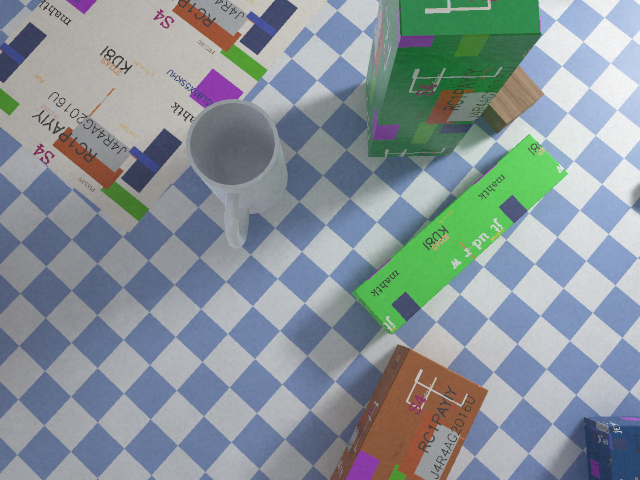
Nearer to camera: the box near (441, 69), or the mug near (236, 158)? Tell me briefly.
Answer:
The box is closest.
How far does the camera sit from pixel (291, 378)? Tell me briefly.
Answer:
Maybe 18.6 inches.
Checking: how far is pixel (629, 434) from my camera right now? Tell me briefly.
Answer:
I'd estimate 16.8 inches.
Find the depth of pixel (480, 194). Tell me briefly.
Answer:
Maybe 18.0 inches.
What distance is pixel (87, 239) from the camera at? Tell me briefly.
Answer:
19.3 inches.
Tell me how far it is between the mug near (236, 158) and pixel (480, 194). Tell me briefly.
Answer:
approx 8.4 inches
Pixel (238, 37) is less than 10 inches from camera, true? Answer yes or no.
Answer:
No
